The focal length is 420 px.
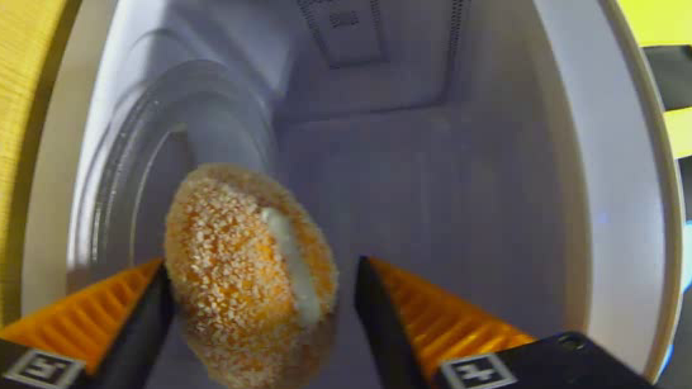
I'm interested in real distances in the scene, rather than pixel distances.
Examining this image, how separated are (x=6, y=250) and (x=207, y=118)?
0.132 m

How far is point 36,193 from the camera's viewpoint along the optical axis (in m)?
0.128

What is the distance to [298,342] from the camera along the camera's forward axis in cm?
12.3

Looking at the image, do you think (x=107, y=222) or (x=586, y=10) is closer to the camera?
(x=586, y=10)

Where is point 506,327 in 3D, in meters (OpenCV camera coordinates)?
(0.046, 0.045, 0.104)

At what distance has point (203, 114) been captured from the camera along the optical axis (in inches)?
7.98

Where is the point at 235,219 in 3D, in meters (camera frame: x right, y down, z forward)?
(-0.033, 0.010, 0.121)

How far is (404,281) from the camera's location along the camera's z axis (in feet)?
0.450

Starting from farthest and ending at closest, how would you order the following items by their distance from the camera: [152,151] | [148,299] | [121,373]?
[152,151]
[148,299]
[121,373]

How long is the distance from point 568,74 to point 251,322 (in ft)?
0.403

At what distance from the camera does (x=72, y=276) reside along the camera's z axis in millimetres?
124

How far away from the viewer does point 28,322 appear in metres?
0.084

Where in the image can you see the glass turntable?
[147,142]

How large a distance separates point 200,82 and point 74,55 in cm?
7.3

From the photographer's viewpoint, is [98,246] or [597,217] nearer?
[597,217]

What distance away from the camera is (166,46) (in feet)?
0.552

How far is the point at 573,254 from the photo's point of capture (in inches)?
4.29

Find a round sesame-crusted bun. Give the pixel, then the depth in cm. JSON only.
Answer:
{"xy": [250, 281], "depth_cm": 11.8}

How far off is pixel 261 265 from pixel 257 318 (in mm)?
19
